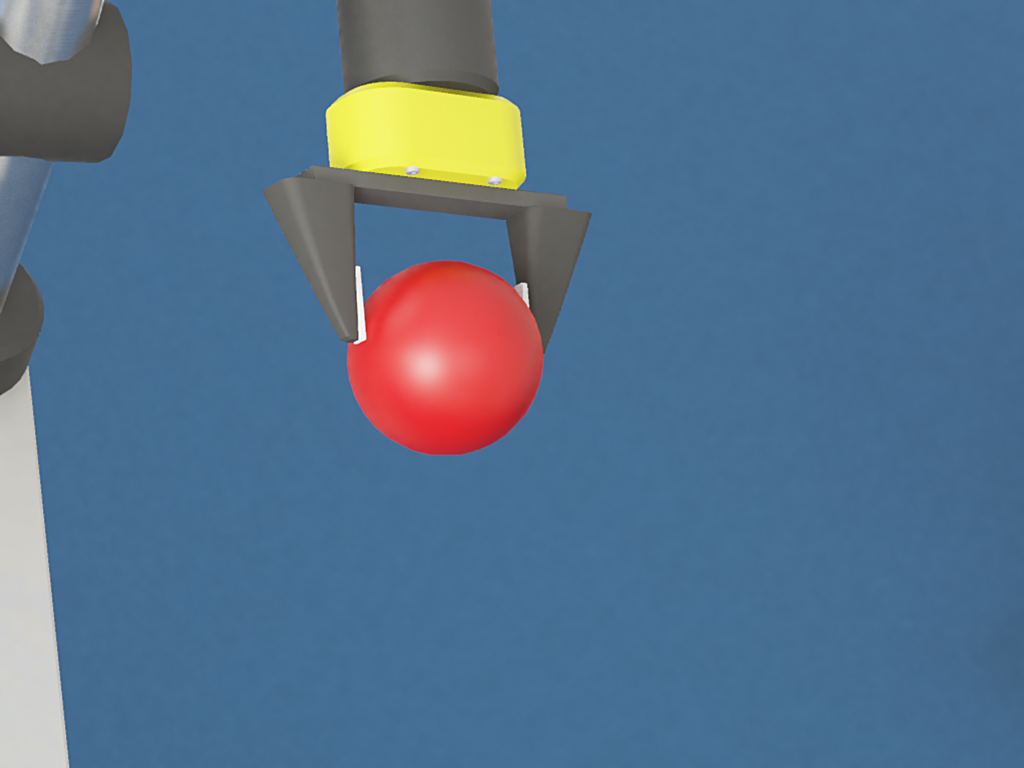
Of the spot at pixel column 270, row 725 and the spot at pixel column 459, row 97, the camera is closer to the spot at pixel column 459, row 97.
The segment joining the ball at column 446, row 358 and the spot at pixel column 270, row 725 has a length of 1.46 meters.
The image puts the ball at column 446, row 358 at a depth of 1.08 meters.
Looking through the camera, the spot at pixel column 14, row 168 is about 1.48 meters away.
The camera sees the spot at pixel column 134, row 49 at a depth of 3.07 meters.
